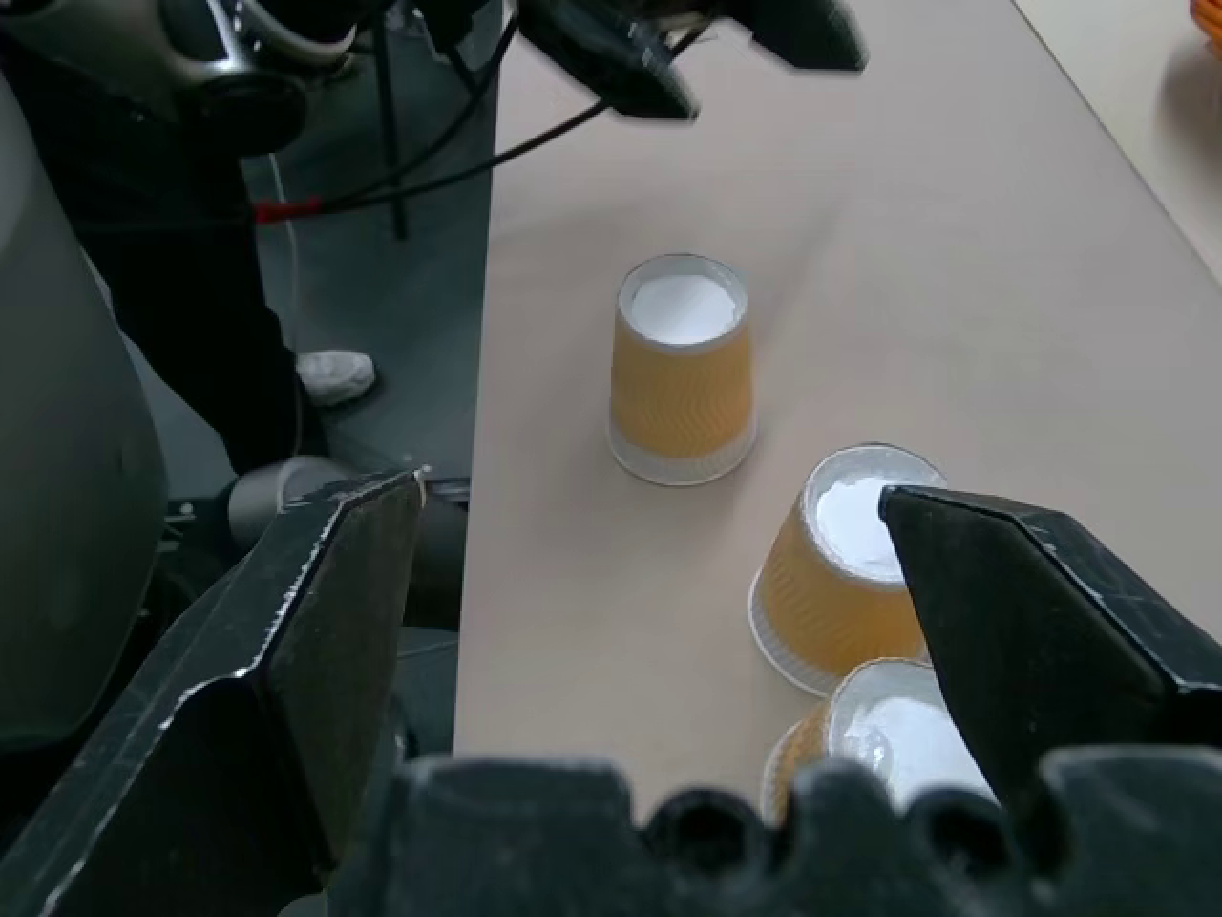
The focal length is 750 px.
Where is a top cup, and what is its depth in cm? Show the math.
Position in the image: (680, 428)
Edges: (682, 255), (682, 484)
Span in the image = 484 − 255 = 229 px
Real span ≈ 10.1 cm
Distance = focal length × real span / span in the image = 750 × 10.1 / 229 = 33.1 cm
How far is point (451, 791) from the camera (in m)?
0.049
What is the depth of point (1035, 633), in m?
0.071
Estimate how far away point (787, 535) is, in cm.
26.9
